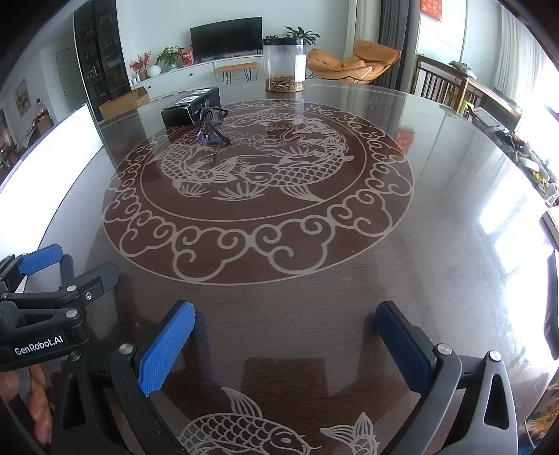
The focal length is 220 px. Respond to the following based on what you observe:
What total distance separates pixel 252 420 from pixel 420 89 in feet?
8.894

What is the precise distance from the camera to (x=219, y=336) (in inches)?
4.29

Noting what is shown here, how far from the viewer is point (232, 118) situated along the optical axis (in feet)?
0.908

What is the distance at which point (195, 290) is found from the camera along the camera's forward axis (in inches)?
4.94

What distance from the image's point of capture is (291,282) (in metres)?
0.129

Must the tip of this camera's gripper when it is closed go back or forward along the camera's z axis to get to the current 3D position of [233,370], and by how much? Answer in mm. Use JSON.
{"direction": "back", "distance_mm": 31}

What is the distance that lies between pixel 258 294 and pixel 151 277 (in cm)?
7.9

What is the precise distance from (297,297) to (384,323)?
0.052 meters

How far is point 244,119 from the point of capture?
273 mm

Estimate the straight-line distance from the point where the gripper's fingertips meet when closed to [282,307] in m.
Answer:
0.010

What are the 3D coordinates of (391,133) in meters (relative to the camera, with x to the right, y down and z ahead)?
(0.157, -0.154, 0.256)

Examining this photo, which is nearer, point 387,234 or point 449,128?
point 387,234

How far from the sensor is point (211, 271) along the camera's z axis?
0.438ft

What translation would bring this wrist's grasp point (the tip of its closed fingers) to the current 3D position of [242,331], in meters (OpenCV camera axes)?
(-0.023, 0.014, -0.018)

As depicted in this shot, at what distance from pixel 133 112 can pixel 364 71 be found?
70.70 inches

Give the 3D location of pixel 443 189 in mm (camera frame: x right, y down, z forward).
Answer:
(179, -57, 186)

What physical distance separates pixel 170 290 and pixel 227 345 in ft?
0.174

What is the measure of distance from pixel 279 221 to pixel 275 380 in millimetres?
107

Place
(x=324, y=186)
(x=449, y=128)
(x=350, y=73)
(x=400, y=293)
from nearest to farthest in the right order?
(x=400, y=293)
(x=324, y=186)
(x=449, y=128)
(x=350, y=73)

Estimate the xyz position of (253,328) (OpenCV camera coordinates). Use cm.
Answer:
(-1.6, 4.9, 11.2)

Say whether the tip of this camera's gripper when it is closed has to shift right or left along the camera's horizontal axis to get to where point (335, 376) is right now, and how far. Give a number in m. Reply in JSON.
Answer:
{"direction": "right", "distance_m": 0.027}

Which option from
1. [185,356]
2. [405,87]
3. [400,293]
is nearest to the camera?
[185,356]

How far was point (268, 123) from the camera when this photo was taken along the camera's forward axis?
0.851 feet

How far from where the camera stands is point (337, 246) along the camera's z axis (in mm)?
144

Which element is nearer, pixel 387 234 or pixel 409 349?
pixel 409 349

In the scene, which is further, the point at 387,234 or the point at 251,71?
the point at 251,71

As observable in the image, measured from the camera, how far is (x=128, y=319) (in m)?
0.111
